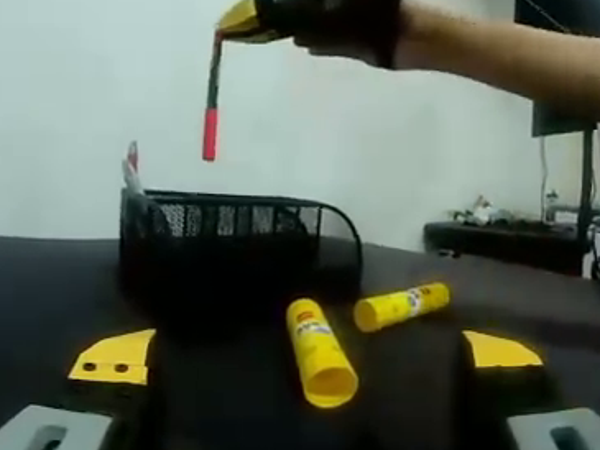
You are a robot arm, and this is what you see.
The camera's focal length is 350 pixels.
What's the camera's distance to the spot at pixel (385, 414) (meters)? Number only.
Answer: 0.17
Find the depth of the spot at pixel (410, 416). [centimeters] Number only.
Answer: 17
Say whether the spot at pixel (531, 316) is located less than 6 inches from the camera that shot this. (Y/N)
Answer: N
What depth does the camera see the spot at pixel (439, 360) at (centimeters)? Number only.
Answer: 23
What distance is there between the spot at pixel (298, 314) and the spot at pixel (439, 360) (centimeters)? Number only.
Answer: 11
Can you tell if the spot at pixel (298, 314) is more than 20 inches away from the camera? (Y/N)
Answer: N
